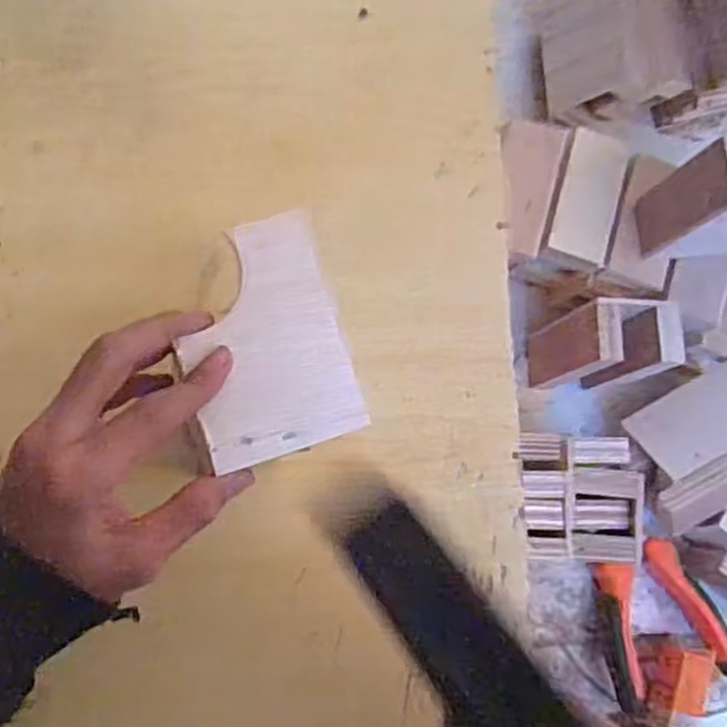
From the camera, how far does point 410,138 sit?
1.553ft

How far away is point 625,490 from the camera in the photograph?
1.667 ft

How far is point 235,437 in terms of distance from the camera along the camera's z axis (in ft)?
1.032

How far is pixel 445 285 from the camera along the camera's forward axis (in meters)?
0.467

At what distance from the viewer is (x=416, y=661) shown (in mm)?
408

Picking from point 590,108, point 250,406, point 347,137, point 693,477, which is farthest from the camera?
point 590,108

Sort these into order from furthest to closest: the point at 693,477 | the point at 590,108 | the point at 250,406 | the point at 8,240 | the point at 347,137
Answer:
1. the point at 590,108
2. the point at 693,477
3. the point at 347,137
4. the point at 8,240
5. the point at 250,406

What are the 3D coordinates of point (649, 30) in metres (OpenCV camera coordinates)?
(0.203, -0.239, 0.605)

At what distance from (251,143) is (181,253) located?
0.265ft

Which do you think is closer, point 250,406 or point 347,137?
point 250,406

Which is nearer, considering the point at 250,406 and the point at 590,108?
the point at 250,406

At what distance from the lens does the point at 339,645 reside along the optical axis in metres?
0.401

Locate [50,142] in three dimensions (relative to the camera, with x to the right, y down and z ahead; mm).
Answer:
(-175, -123, 412)

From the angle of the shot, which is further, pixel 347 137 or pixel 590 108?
pixel 590 108

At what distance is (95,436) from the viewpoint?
0.930 feet

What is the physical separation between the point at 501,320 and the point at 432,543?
0.452ft

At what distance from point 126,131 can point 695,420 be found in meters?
0.436

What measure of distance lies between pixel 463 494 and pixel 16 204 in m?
0.301

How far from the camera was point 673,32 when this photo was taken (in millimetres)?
612

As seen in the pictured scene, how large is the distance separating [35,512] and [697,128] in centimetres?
63.2

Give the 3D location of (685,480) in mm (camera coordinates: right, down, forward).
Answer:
(220, 83, 549)

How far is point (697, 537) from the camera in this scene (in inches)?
22.98

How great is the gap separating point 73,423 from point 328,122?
0.864ft
